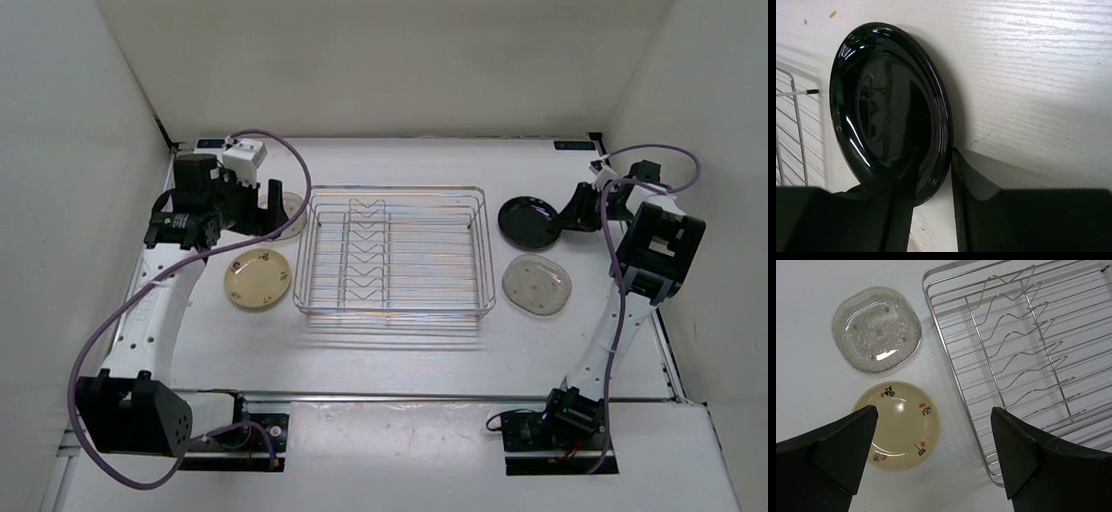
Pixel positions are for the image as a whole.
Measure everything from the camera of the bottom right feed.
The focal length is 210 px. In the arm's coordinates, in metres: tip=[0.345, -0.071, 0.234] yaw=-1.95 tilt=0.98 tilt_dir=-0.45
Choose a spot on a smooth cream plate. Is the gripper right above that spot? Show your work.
Smooth cream plate: at (896, 424)
Spot straight below the gripper: (925, 408)
Gap right in the image ≈ -0.051 m
Gap up in the image ≈ -0.029 m
Image right, in the arm's axes = (cos(yaw), sin(yaw)) = (cos(-1.95), sin(-1.95)) = (-0.370, -0.929)
Image up, in the arm's axes = (-sin(yaw), cos(yaw)) = (0.929, -0.370)
Move = gap right · image right + gap up · image up = -0.051 · (-0.370, -0.929) + (-0.029) · (0.929, -0.370) = (-0.008, 0.058) m
New position = tip + move = (0.345, -0.071) + (-0.008, 0.058) = (0.337, -0.013) m
Distance to move = √((-0.008)² + 0.058²) = 0.059 m
Lined up (within 0.02 m)? 0.059 ≥ 0.02, so no
